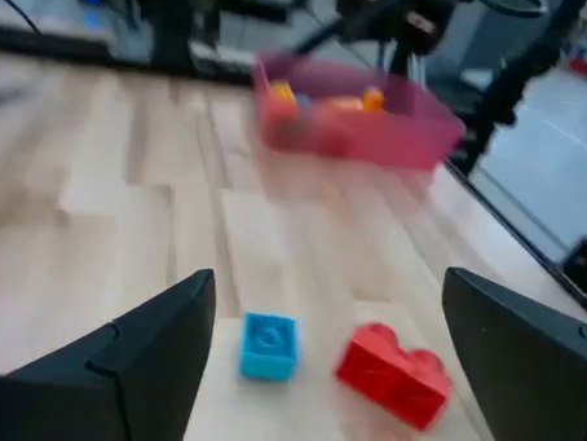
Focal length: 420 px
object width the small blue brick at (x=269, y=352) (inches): 1.3
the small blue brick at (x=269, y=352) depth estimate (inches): 9.5
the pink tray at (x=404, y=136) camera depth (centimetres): 50.6
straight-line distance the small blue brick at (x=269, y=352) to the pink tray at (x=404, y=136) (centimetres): 34.8
